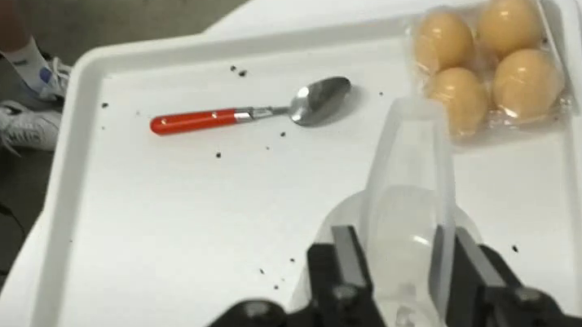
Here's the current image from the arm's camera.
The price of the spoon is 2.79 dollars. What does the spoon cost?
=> 2.79 dollars
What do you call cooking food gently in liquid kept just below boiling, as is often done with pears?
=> Poaching
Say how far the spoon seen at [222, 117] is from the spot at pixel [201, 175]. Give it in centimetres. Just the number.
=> 5.4
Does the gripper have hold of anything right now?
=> Yes, a clear plastic container
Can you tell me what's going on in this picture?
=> A robot gripper holds a clear plastic container over a white tray with a red-handled spoon, a pack of brown egg-like items and scattered dark specks.
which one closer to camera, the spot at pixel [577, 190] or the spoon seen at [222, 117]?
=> spot at pixel [577, 190]
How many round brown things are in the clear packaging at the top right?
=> Four
